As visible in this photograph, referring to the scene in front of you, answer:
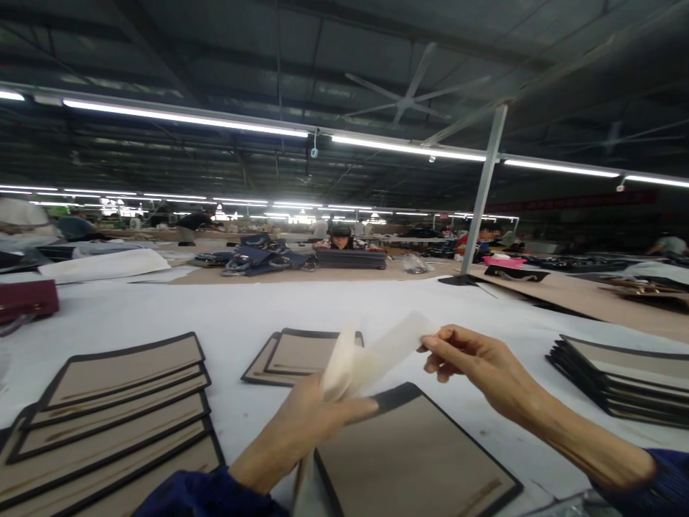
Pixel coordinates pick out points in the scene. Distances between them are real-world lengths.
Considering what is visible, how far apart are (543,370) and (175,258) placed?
1.590 meters

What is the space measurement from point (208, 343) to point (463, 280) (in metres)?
1.088

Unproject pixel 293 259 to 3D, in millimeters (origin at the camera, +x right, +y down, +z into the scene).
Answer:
(-303, 10, 1314)

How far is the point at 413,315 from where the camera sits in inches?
10.91

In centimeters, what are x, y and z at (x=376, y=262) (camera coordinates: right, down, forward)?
(21.3, 3.5, 149.5)

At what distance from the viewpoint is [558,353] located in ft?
1.537

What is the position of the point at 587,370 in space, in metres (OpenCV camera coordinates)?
(0.421, 0.259, 0.397)

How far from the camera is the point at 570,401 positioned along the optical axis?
14.26 inches

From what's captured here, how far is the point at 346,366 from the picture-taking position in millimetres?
257

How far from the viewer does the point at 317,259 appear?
1442 millimetres

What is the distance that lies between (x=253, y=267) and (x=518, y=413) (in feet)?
3.783

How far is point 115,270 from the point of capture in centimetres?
95.9

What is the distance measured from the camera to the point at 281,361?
1.323 ft

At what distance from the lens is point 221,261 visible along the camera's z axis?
53.46 inches

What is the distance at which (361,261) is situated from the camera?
147.8 cm
